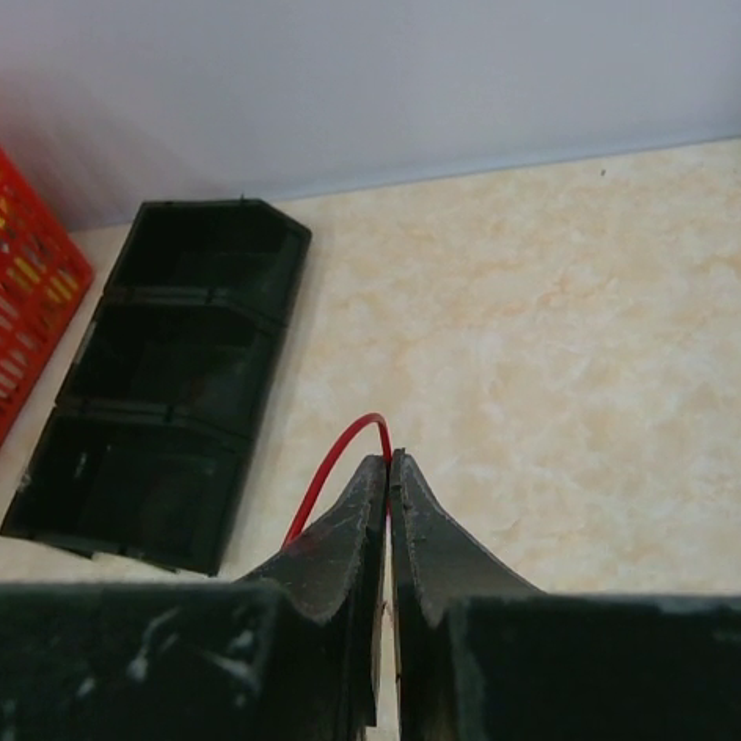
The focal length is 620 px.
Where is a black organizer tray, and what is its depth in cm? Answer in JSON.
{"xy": [142, 459], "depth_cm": 59.8}
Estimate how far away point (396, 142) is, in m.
0.672
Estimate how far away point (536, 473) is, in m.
0.521
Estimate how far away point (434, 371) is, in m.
0.584
